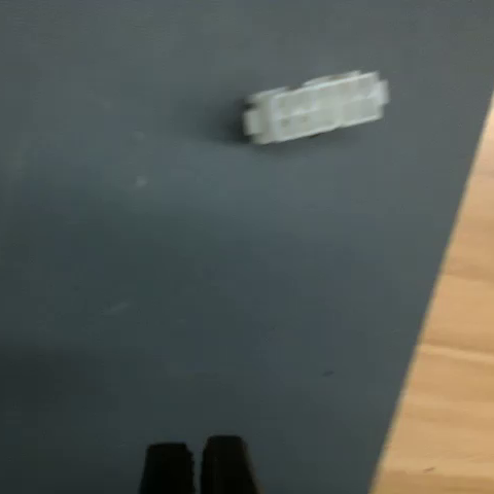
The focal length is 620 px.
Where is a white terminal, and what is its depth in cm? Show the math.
Location: (328, 103)
Edges: (244, 123), (387, 90)
Apparent size = sqrt((387 - 244)**2 + (123 - 90)**2) = 147 px
Actual size ~ 3.2 cm
Depth = focal length * actual size / apparent size = 620 * 3.2 / 147 = 13.5 cm
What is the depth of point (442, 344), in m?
0.172
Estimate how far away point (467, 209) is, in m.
0.165
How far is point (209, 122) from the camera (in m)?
0.155
